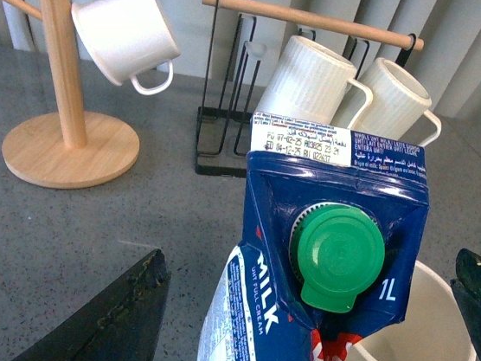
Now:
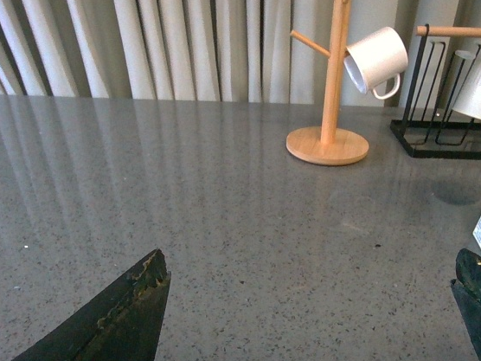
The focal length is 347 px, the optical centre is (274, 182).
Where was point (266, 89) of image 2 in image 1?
[37, 32]
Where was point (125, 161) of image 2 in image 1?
out of view
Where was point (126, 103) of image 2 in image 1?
out of view
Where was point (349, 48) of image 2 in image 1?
[76, 11]
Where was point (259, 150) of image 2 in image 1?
out of view
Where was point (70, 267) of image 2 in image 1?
out of view
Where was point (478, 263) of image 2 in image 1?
on the gripper
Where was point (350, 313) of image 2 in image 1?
out of view
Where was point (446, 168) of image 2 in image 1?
[234, 195]
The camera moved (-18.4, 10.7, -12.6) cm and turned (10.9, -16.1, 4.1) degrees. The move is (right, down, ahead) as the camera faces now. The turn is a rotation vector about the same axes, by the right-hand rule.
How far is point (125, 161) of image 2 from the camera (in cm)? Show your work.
In image 1: out of view, so can't triangulate
Depth ≈ 48.1 cm
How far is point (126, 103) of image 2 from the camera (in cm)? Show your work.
In image 1: out of view, so can't triangulate
Depth ≈ 70.4 cm
